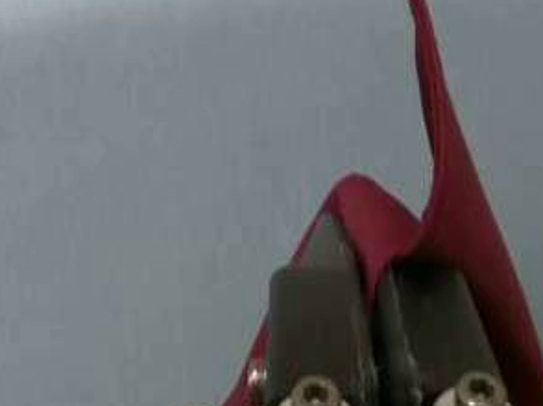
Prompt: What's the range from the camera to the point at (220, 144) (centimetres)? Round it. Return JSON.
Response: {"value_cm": 50}

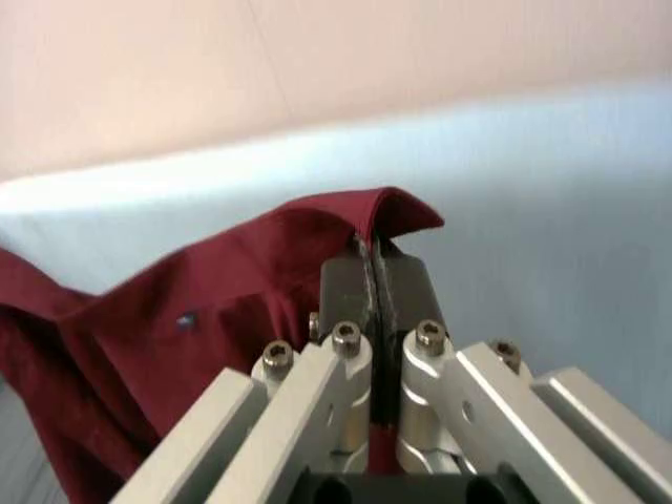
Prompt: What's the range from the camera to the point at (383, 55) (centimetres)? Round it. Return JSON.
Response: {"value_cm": 50}

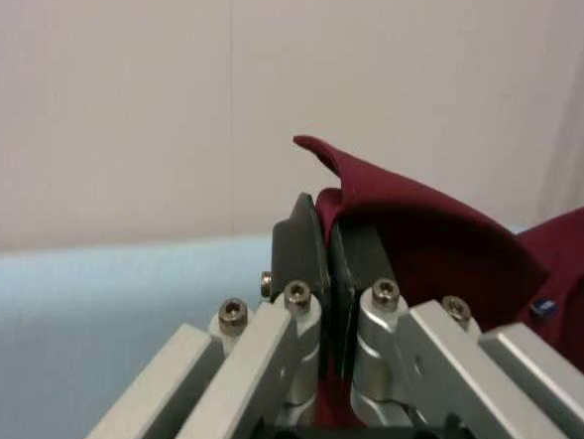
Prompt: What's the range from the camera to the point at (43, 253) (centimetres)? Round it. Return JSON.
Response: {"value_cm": 47}

